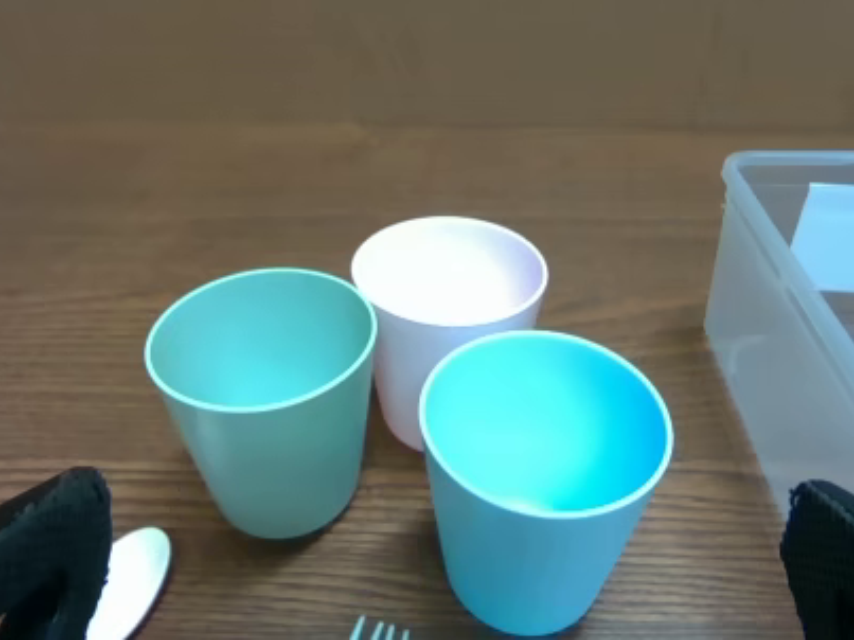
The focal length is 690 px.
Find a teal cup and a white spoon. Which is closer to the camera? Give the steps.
Teal cup: at (261, 344), depth ≈ 28.1 cm
White spoon: at (138, 562), depth ≈ 24.9 cm
Compare the depths: 24.9 < 28.1
Closer: white spoon
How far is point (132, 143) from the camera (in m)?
0.558
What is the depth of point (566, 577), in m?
0.206
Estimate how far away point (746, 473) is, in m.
0.298
